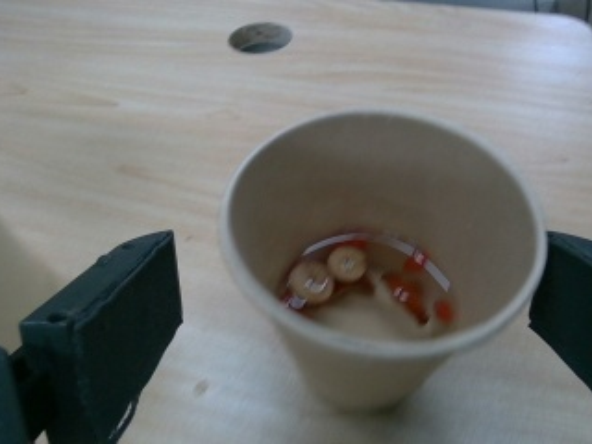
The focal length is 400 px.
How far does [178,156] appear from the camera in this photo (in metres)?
0.23

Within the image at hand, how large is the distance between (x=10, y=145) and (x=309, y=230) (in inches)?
8.40

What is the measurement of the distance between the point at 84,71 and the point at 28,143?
0.08 metres

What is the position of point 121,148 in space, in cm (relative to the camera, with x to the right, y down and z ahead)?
(-10.2, -4.3, 24.2)

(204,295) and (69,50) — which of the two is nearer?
(204,295)

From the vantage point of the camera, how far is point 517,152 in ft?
0.71

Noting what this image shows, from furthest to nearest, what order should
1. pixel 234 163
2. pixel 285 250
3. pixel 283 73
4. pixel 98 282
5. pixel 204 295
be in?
1. pixel 283 73
2. pixel 234 163
3. pixel 204 295
4. pixel 285 250
5. pixel 98 282

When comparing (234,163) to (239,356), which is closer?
(239,356)

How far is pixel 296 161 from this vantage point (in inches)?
4.41

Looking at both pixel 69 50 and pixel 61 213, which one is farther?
pixel 69 50

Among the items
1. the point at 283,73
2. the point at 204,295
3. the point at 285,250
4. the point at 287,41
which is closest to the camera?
the point at 285,250

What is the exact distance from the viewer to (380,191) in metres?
0.13

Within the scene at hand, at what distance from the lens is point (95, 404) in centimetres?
6.4

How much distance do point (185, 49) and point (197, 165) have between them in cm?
13.2

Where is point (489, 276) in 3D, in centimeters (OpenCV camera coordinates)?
(5.0, 1.4, 10.0)

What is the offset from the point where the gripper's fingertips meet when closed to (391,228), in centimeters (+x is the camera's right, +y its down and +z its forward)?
(1.7, -0.4, 2.5)

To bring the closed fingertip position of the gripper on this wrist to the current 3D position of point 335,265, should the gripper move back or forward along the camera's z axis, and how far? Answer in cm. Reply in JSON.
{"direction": "forward", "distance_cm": 3.7}

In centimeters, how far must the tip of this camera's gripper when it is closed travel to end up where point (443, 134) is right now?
3.8

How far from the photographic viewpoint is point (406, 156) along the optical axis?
111 mm

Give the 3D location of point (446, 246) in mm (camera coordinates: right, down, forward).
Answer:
(46, 8, 121)

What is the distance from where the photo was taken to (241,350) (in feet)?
0.52

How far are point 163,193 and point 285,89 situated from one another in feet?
0.36

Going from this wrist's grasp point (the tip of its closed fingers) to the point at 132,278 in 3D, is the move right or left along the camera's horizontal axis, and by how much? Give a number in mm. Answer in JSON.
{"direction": "left", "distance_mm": 45}

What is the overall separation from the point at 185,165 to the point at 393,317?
0.474 feet

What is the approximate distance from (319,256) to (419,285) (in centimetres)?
3.7

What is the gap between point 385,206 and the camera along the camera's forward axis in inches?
5.12

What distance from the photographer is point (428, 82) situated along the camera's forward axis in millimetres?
265
